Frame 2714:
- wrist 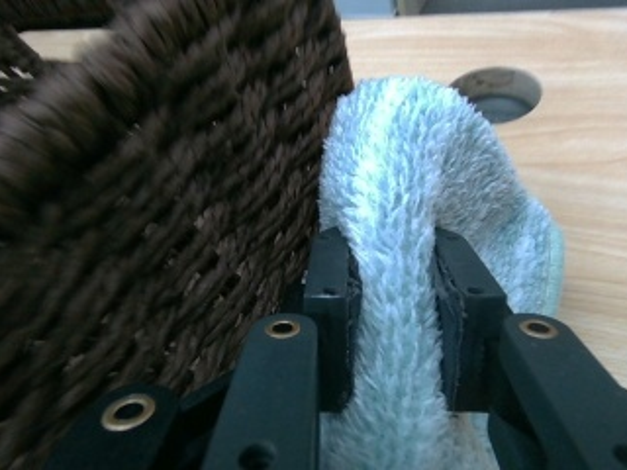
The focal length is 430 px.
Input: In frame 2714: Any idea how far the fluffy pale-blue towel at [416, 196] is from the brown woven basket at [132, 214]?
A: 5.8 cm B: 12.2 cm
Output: A
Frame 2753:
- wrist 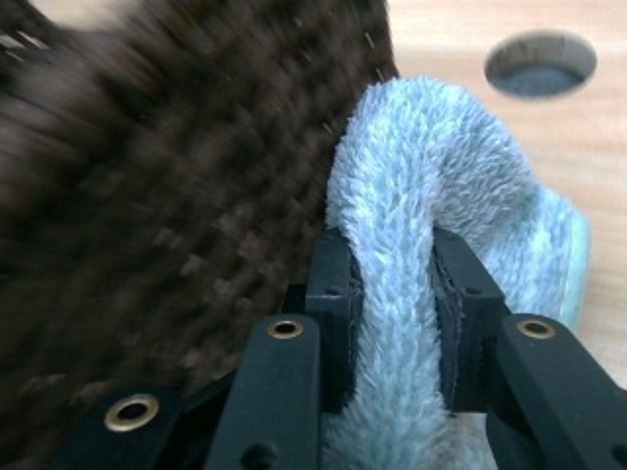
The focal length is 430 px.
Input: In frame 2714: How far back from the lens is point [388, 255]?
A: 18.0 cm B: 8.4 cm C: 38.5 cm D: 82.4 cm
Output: B
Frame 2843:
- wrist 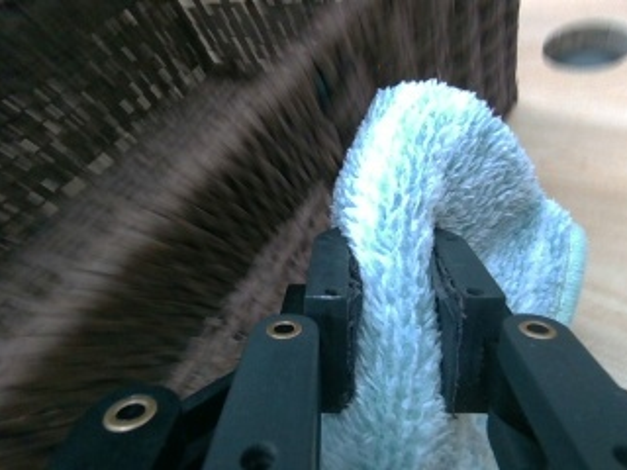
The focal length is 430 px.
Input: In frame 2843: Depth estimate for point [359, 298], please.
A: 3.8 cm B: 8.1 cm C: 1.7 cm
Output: B
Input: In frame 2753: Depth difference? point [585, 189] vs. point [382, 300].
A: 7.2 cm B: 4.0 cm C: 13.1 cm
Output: A
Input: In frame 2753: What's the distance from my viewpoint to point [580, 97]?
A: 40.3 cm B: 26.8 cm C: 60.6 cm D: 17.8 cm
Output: D
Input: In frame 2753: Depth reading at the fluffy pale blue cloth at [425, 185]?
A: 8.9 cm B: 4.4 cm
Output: A
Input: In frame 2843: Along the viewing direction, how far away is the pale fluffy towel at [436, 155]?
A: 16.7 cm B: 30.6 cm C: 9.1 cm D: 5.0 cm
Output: C
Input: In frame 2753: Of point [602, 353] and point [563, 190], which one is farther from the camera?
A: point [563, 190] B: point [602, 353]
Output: A
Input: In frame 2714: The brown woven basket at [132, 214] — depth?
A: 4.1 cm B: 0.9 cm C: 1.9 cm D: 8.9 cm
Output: D
